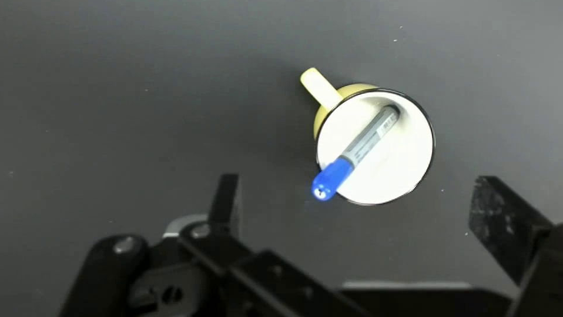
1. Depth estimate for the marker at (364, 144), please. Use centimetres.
I'd estimate 36.3 centimetres.
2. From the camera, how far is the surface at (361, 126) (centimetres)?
Approximately 39.6 centimetres.
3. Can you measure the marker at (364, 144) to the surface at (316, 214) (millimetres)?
120 millimetres or so.
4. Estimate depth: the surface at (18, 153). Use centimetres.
It's roughly 43.8 centimetres from the lens.
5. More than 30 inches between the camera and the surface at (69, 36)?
nope
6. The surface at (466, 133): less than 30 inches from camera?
yep
